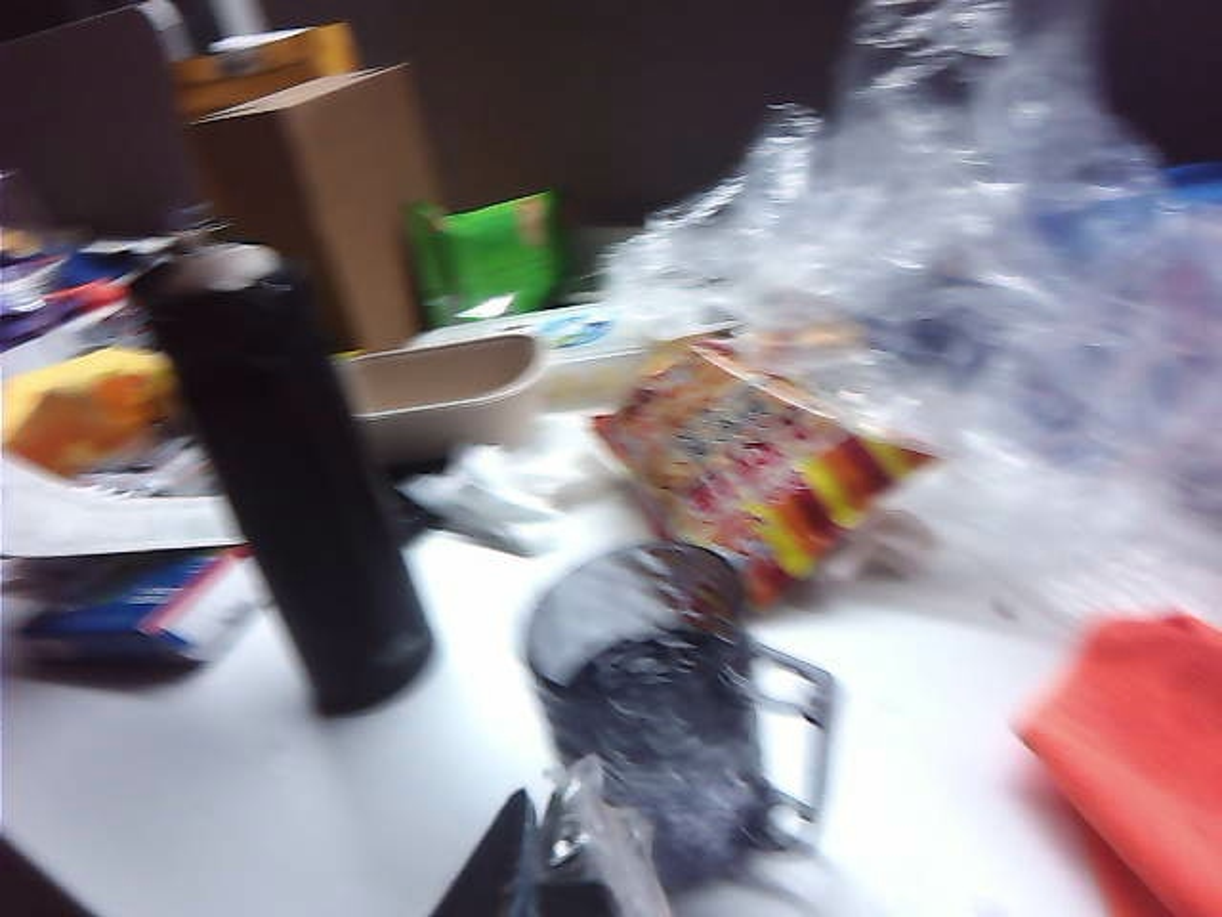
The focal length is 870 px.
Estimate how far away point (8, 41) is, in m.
1.320
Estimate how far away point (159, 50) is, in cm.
114.0
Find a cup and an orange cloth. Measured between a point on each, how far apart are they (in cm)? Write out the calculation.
Cup: at (646, 667), depth: about 33.1 cm
Orange cloth: at (1127, 734), depth: about 30.7 cm
Difference in the image plane: about 17.0 cm
Depth difference = 33.1 - 30.7 = 2.4 cm
Straight-line distance = sqrt(difference in the image plane^2 + depth difference^2) = sqrt(17.0^2 + 2.4^2) = 17.2 cm
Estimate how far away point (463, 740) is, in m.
0.381
